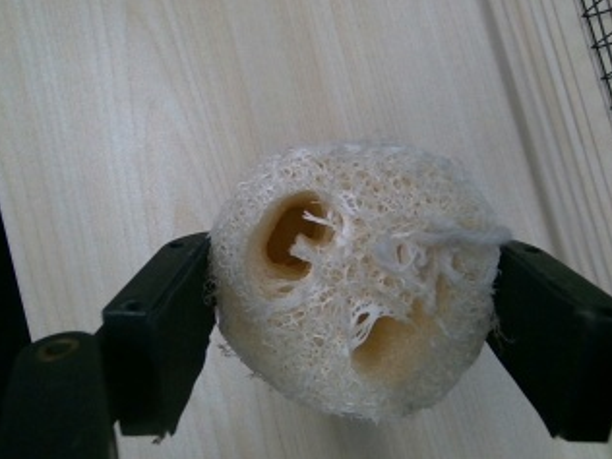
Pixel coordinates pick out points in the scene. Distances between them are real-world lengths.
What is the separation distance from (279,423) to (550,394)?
0.113 meters

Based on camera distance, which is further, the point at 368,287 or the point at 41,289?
the point at 41,289

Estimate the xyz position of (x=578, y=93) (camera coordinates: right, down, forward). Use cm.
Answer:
(10.9, -5.4, 16.7)

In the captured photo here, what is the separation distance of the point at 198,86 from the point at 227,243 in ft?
0.337

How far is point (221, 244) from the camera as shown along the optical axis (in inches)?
3.52

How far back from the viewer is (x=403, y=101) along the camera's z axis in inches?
6.58

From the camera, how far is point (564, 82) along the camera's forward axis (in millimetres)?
168

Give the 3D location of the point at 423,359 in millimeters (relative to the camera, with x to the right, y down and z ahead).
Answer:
(24, 26, 85)

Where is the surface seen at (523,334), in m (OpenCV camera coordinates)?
(0.041, 0.020, 0.080)

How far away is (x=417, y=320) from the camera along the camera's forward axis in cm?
8.4

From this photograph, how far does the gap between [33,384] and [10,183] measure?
0.457 ft

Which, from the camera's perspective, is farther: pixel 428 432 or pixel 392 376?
pixel 428 432

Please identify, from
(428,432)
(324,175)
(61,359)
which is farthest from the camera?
(428,432)

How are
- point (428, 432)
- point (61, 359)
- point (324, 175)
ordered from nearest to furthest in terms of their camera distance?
1. point (61, 359)
2. point (324, 175)
3. point (428, 432)

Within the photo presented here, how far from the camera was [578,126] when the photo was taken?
16.7 centimetres

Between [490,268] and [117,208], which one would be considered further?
[117,208]

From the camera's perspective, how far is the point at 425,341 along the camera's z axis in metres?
0.085

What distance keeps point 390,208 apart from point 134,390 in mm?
55

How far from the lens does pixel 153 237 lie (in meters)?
0.164

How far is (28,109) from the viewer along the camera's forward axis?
0.166 meters

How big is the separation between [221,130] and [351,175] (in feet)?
0.325

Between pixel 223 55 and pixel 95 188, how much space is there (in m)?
0.073

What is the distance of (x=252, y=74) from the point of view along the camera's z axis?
168 millimetres
